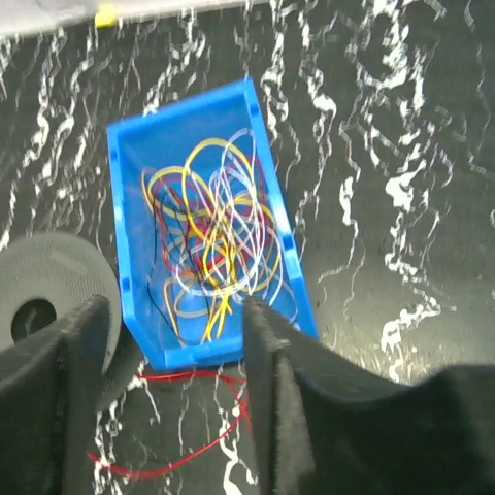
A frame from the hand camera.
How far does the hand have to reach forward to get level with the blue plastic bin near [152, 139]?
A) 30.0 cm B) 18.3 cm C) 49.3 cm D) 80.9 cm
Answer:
A
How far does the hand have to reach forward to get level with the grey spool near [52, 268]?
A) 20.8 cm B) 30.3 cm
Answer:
A
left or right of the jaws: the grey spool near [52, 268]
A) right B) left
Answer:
B
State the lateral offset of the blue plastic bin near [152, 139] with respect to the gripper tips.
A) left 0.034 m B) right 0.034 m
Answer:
A
